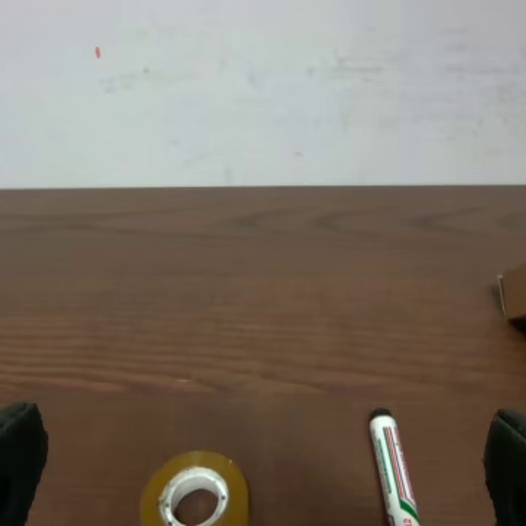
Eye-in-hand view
1. If the image were spun half a turn in its own plane, would the green-marked marker at pixel (x=390, y=468) lie to the right or left of the yellowish tape roll at pixel (x=199, y=493)?
left
2. Going straight to the green-marked marker at pixel (x=390, y=468) from the yellowish tape roll at pixel (x=199, y=493), does the wrist move toward the image's left or right side?
right
